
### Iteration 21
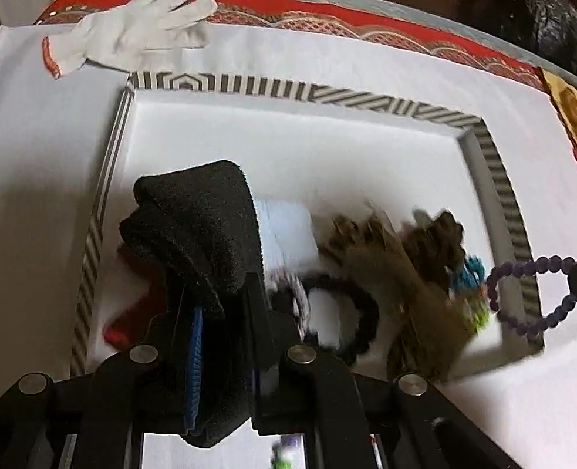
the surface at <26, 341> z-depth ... 18.1 centimetres.
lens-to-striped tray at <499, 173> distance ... 29.3 centimetres.
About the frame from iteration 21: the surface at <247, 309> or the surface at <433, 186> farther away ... The surface at <433, 186>.

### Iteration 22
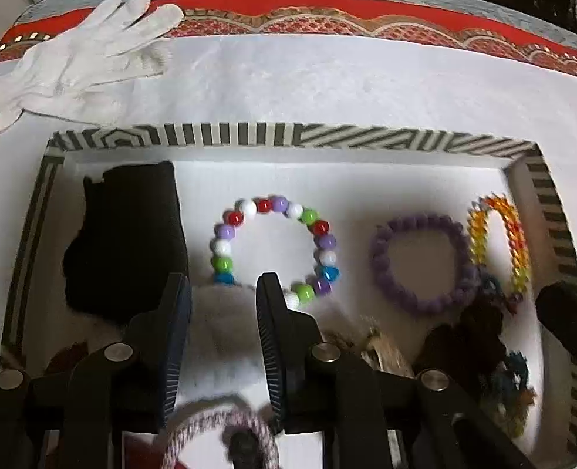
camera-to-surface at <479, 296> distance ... 19.3 centimetres.
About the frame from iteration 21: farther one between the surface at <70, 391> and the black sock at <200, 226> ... The black sock at <200, 226>.
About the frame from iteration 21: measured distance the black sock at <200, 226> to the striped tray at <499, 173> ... 29.6 centimetres.
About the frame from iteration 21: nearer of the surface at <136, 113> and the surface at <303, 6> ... The surface at <136, 113>.
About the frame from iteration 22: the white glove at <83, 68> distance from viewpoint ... 23.0 centimetres.
